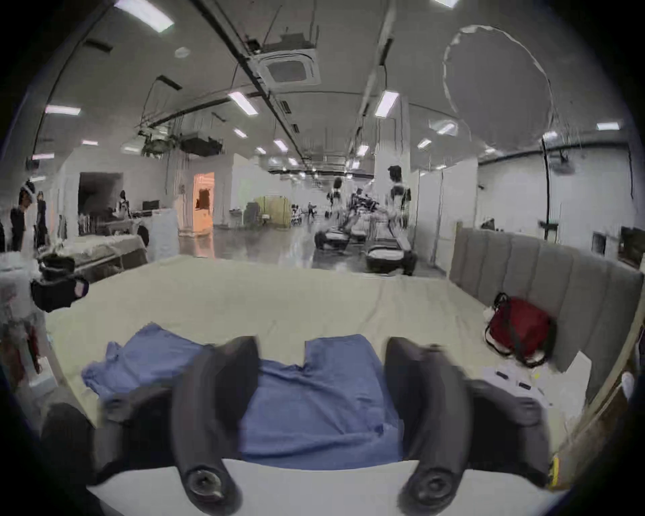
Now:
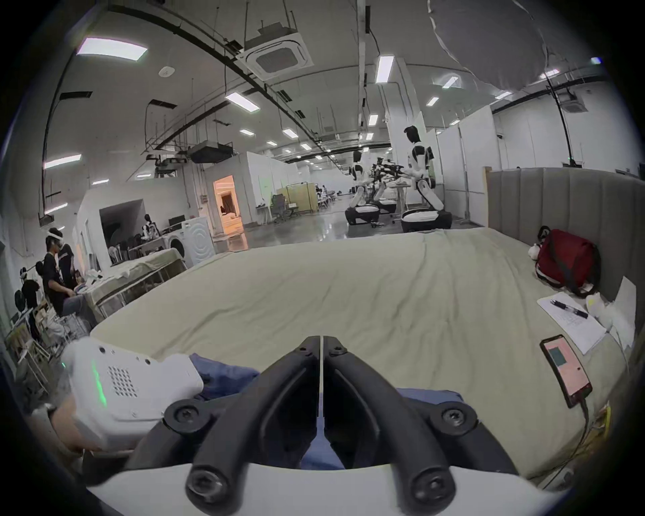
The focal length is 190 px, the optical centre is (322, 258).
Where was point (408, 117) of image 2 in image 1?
[396, 154]
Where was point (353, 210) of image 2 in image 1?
[323, 235]
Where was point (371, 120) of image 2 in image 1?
[361, 150]
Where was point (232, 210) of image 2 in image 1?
[206, 206]
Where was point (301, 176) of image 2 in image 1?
[281, 189]
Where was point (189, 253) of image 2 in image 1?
[153, 244]
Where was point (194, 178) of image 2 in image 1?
[178, 166]
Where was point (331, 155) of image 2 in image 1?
[314, 174]
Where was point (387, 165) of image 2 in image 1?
[364, 199]
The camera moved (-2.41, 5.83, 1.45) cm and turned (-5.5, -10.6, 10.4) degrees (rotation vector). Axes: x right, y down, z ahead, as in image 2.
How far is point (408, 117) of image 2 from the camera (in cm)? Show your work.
In image 1: (396, 154)
Lens distortion: too large to triangulate
Depth by eye ≈ 432.0 cm
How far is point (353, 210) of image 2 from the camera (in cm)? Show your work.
In image 1: (323, 235)
Lens distortion: small
Without the rotation = (323, 235) rotated by (5.5, 10.6, -10.4) degrees = (353, 213)
Shift in y = 213 − 210 = 3 px, too small to triangulate
Depth by eye ≈ 375.0 cm
